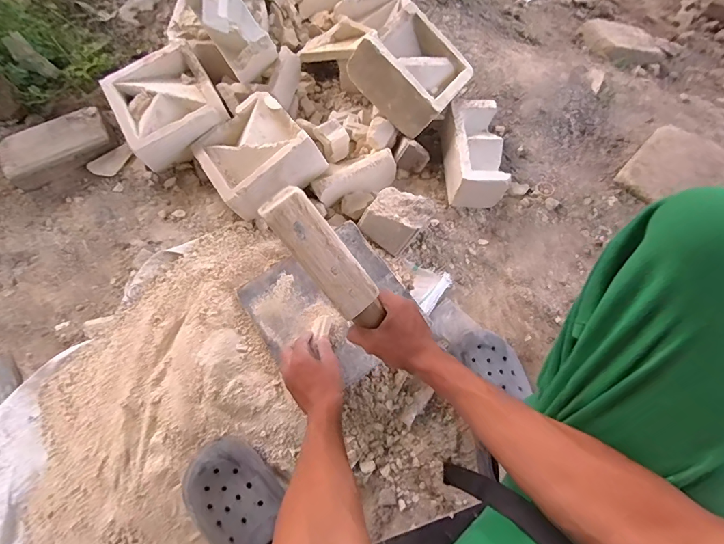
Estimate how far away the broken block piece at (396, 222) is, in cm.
76.9
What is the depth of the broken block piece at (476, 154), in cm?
83.3
